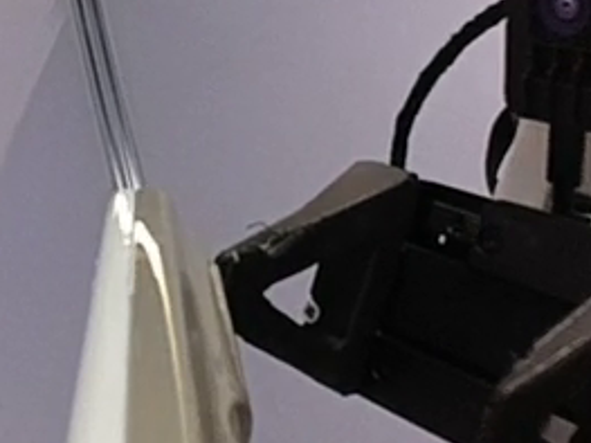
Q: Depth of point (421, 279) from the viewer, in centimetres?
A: Depth: 22.2 cm.
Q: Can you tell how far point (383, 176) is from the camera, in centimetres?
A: Roughly 21.1 cm.
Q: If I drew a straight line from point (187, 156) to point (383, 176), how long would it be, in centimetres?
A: Around 79.7 cm, point to point.
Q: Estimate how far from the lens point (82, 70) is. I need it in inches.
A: Maybe 40.7 in.
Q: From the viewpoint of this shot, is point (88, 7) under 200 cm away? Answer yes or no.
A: yes
